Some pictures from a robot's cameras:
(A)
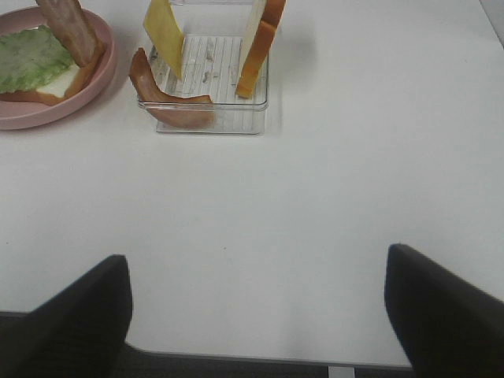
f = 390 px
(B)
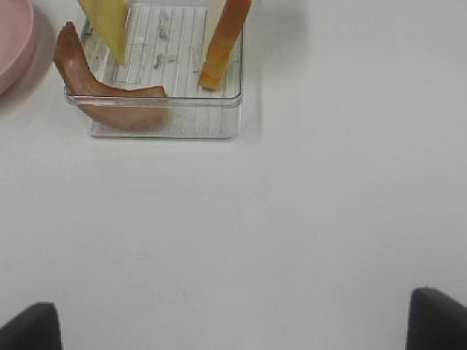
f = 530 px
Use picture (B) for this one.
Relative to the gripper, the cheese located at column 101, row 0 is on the left.
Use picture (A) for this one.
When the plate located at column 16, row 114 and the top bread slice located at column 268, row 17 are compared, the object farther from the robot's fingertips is the plate.
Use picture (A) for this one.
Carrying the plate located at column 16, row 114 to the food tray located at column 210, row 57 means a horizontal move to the right in the frame.
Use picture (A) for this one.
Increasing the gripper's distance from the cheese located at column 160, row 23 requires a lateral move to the right.
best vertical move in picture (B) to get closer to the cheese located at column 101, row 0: up
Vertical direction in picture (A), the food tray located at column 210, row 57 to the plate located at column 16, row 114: down.
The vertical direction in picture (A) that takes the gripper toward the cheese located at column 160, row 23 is up.
